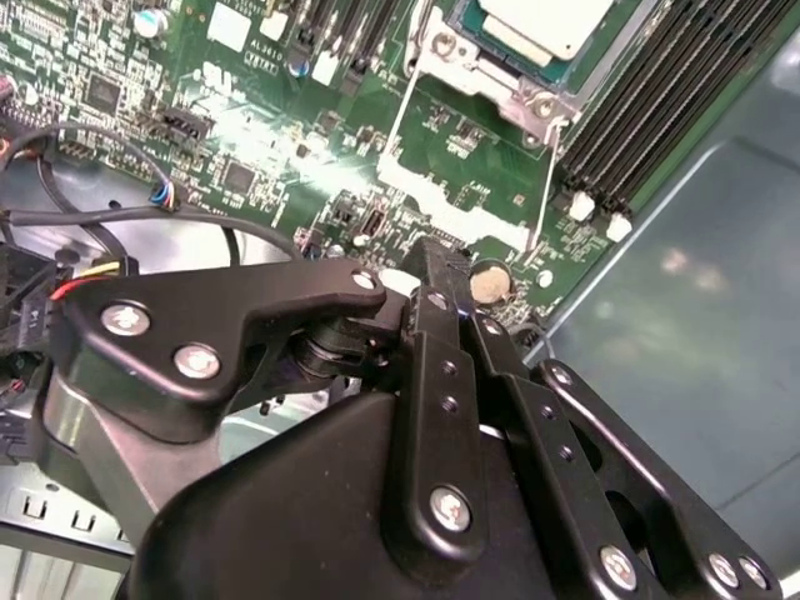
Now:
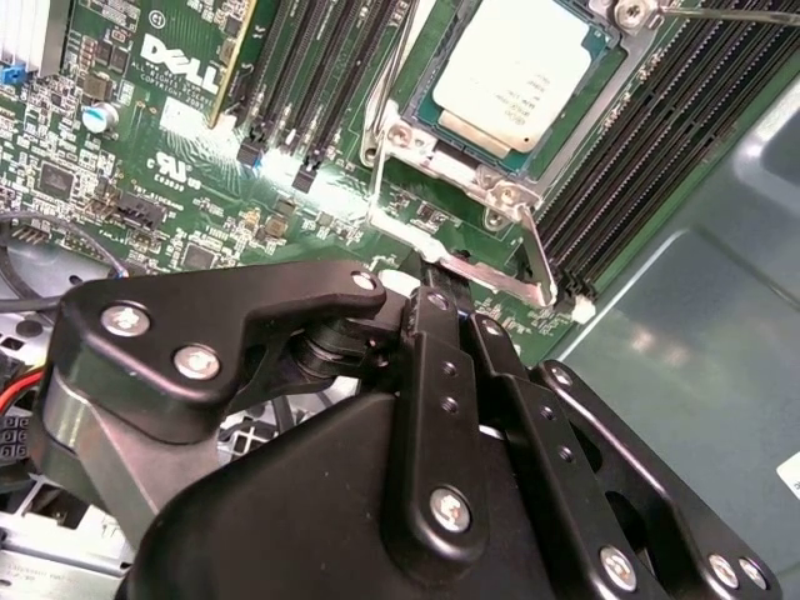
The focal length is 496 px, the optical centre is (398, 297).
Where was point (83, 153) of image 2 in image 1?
[131, 63]
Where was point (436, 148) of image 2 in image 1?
[480, 57]
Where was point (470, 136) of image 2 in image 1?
[513, 44]
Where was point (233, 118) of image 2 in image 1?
[283, 19]
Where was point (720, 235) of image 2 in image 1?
[759, 142]
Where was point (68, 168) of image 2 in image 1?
[115, 79]
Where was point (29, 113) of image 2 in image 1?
[80, 20]
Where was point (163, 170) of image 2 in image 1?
[208, 82]
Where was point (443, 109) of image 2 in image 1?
[487, 14]
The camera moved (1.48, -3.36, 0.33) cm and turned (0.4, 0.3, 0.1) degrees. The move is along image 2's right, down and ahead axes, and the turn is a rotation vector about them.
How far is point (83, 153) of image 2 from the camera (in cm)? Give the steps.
Match in image 1: (131, 63)
Lens distortion: small
With the camera's turn undone = (131, 63) rotated by (-0.4, -0.3, -0.1) degrees = (128, 67)
Parallax in y = 67 - 153 = -86 px
Pixels from centre = 67 - 297 = -230 px
Depth = (focal length × move down - pixels from centre × move ahead) / parallax = (496 × (-3.36) - (-230) × 0.33) / (-86) = (-1666.56 - (-75.9)) / (-86) = -1590.66 / (-86) = 18.5 cm
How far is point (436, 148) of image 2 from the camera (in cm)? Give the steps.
Match in image 1: (480, 57)
Lens distortion: small
With the camera's turn undone = (480, 57) rotated by (-0.4, -0.3, -0.1) degrees = (477, 61)
Parallax in y = 61 - 148 = -87 px
Pixels from centre = 61 - 297 = -236 px
Depth = (focal length × move down - pixels from centre × move ahead) / parallax = (496 × (-3.36) - (-236) × 0.33) / (-87) = (-1666.56 - (-77.88)) / (-87) = -1588.68 / (-87) = 18.3 cm
